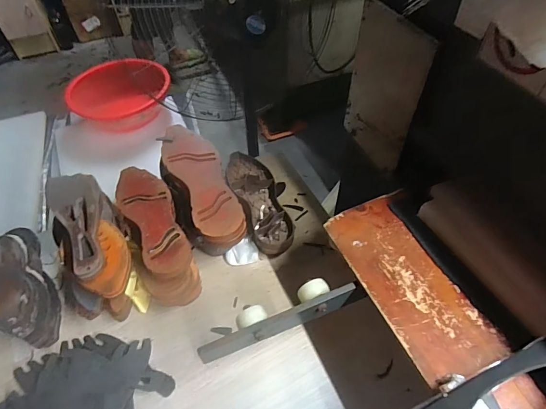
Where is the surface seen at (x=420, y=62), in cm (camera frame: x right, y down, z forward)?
(21.2, -20.5, 53.3)

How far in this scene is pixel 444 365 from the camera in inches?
17.90

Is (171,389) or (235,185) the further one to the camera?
(235,185)

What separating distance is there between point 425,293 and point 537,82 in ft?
0.95

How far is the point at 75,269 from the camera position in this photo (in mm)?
539

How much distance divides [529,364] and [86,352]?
663mm

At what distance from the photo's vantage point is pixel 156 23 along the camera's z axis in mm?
2162

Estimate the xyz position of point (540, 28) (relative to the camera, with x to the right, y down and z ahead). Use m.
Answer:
(0.237, -0.156, 0.331)

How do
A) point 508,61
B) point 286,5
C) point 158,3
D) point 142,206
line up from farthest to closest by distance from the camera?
point 158,3, point 286,5, point 142,206, point 508,61

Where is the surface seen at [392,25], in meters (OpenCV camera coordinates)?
(0.181, -0.274, 0.563)

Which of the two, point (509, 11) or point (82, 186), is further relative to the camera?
point (82, 186)

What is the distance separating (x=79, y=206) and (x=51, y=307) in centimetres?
19.4

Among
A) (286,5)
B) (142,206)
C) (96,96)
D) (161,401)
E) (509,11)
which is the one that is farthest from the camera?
(286,5)

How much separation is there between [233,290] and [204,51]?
233.2 centimetres

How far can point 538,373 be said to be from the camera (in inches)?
17.16

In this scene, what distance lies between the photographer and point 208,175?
2.435ft

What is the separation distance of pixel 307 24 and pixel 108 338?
154.9cm

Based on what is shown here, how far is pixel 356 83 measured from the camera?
0.70m

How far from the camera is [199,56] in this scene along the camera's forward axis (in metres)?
2.50

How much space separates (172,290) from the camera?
645mm

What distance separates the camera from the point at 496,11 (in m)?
0.36

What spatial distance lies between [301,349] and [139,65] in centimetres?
129.0
